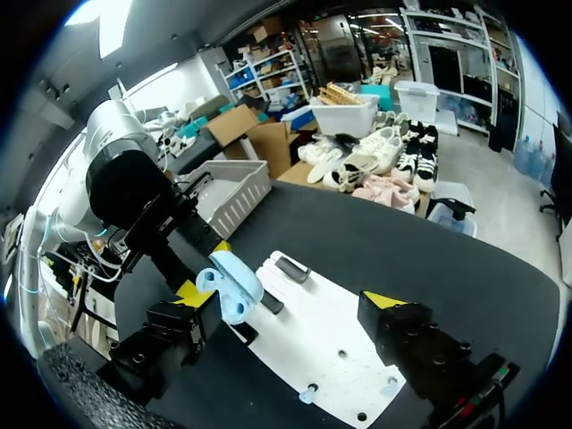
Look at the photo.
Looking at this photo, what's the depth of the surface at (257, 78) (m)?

3.045

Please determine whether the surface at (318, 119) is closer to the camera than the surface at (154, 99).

yep

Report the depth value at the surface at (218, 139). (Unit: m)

1.130

